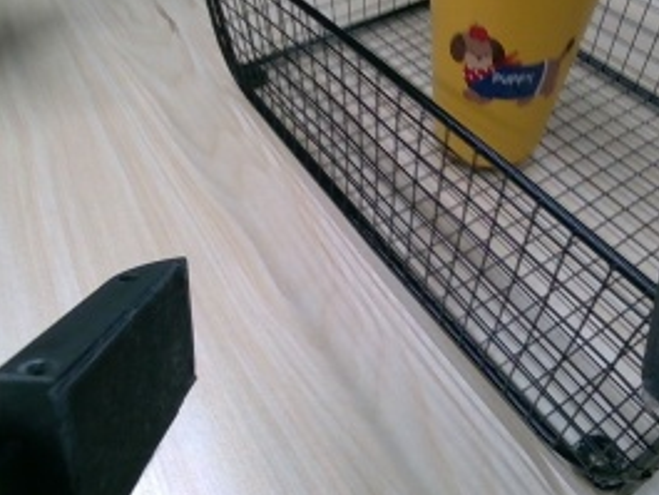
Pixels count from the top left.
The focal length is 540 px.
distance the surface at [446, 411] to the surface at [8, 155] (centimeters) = 29
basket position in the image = [399, 232]
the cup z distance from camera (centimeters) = 22
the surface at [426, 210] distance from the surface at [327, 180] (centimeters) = 6
